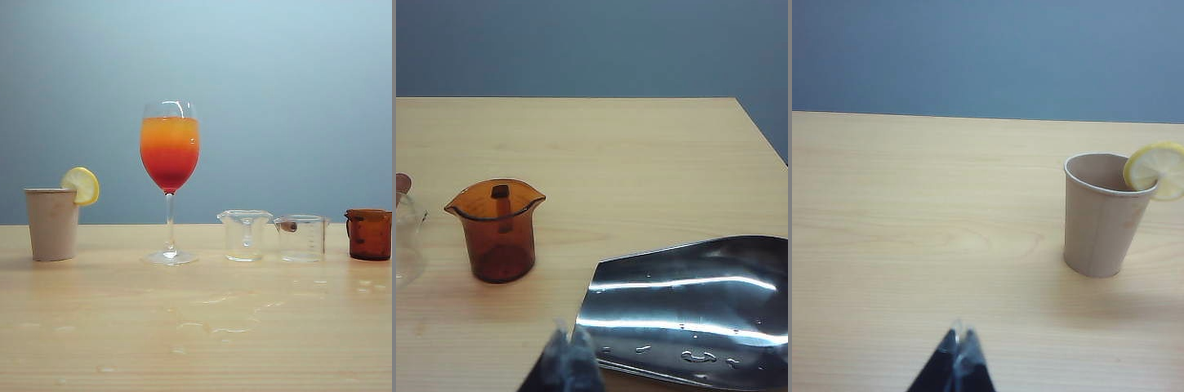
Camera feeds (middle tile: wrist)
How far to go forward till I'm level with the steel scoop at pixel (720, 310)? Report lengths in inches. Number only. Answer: 5.1
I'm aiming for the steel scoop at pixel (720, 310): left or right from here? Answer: right
